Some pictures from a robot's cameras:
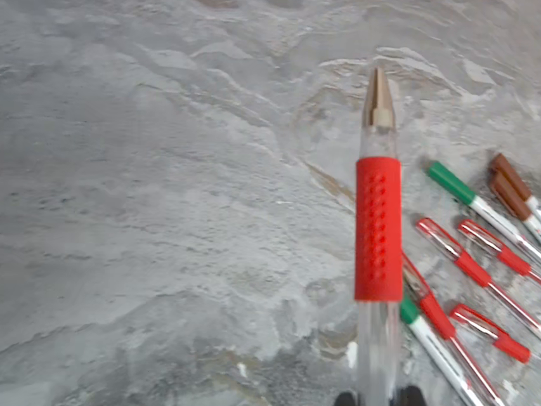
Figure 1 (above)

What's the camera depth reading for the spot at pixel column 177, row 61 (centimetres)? 28.1
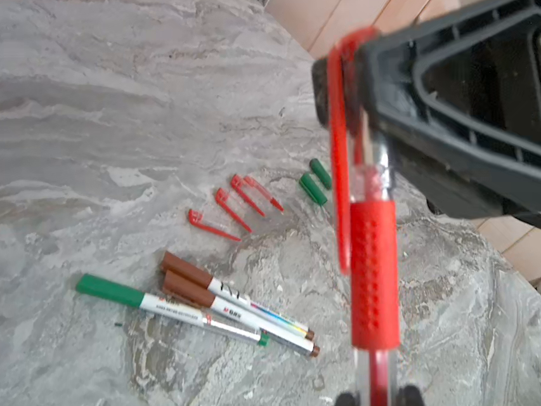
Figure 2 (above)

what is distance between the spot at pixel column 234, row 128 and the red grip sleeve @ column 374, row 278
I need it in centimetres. 44.8
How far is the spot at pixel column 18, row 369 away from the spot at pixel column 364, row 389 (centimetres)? 27.6
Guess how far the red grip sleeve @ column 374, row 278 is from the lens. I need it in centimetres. 8.5
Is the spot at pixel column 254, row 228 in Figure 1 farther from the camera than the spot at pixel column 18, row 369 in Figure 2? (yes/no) no
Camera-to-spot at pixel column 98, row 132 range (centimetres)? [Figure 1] 25.8
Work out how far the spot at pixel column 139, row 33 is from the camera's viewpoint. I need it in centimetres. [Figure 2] 54.1
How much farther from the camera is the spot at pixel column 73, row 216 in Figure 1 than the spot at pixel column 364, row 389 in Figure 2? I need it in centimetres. 15.8
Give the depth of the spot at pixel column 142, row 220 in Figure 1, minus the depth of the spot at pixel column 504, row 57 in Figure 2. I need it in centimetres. 13.6
